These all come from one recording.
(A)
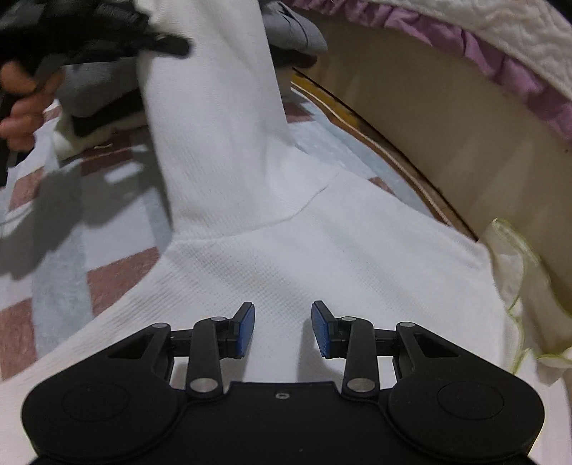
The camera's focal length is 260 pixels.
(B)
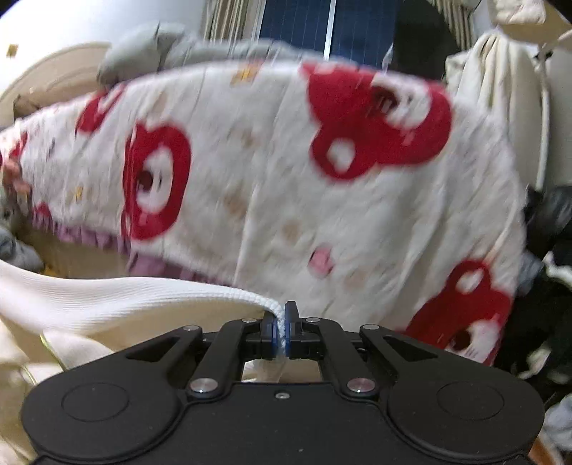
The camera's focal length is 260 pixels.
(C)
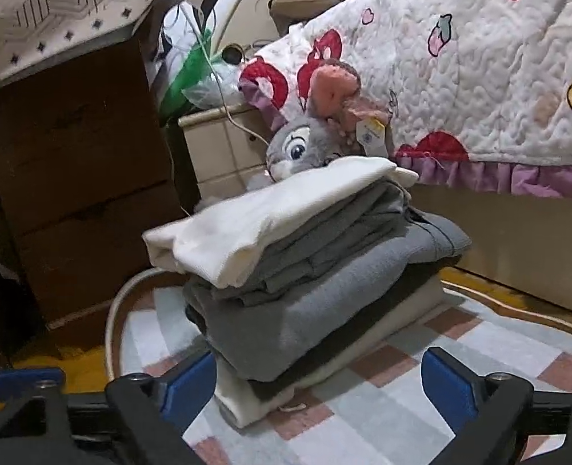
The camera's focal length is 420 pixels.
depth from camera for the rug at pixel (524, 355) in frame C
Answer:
About 0.464 m.
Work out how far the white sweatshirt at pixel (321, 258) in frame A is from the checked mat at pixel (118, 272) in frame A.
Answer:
The distance is about 0.172 m.
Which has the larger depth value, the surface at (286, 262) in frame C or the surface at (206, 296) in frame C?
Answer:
That would be the surface at (206, 296) in frame C.
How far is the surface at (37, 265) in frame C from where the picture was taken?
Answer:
Approximately 0.733 m.
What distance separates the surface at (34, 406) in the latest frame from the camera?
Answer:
Its depth is about 0.073 m.
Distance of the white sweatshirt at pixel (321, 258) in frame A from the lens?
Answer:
0.218 m.
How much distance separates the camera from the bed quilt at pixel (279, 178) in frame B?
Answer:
Estimated at 0.380 m.
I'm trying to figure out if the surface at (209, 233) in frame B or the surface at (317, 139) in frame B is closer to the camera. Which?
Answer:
the surface at (317, 139) in frame B
